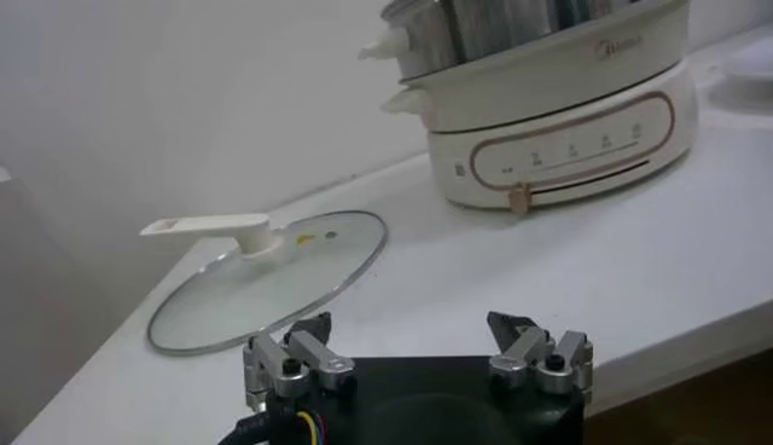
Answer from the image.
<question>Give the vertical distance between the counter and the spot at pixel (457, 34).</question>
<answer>174 millimeters</answer>
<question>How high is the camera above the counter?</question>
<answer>174 millimeters</answer>
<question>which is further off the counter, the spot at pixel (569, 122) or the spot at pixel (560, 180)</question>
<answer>the spot at pixel (569, 122)</answer>
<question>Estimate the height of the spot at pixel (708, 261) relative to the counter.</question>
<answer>0 millimeters</answer>
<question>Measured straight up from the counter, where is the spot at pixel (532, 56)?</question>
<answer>141 millimeters</answer>
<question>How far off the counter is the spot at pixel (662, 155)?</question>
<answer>27 millimeters</answer>
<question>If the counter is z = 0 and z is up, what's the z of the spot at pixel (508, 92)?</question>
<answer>118 millimeters</answer>
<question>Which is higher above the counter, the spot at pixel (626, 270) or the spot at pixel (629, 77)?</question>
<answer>the spot at pixel (629, 77)</answer>
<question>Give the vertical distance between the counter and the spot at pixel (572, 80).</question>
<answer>114 millimeters</answer>
